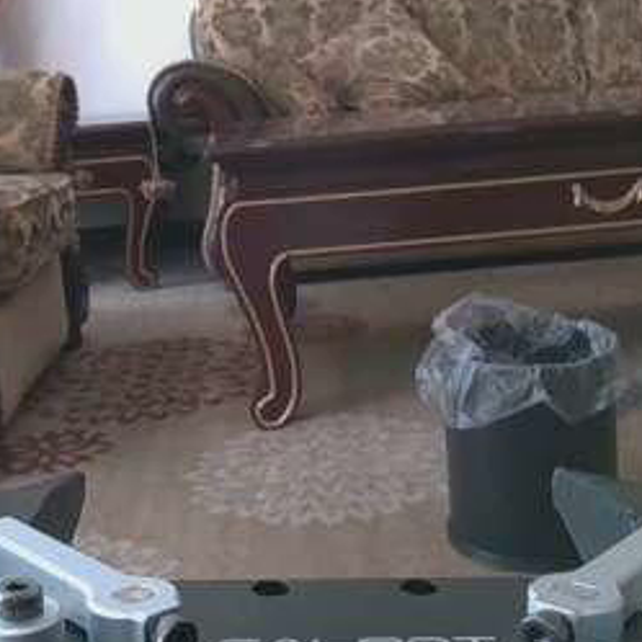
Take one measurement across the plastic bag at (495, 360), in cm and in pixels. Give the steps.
Actual size ~ 23.9 cm
Edge pixels: (421, 360), (617, 360)
Size in the image = 617 - 421 = 196 px
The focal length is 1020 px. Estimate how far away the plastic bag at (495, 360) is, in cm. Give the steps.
Depth = focal length * actual size / size in the image = 1020 * 23.9 / 196 = 124.4 cm
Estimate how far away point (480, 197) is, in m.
1.755
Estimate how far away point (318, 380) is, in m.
2.081
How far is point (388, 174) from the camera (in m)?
1.743
